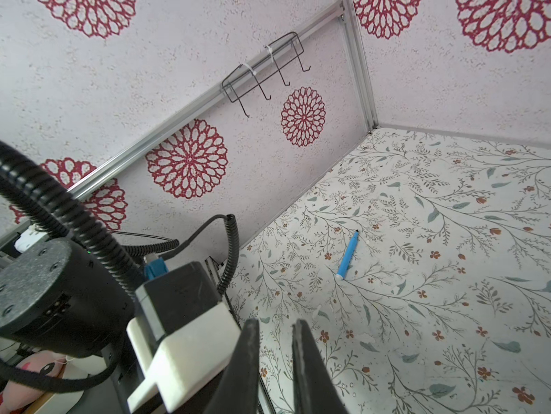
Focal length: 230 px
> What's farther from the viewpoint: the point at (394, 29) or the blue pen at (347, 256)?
The point at (394, 29), it's more distant.
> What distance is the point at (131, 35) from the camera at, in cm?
The depth is 47.9 cm.
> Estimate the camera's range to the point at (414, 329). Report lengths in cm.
Close to 37.1 cm.
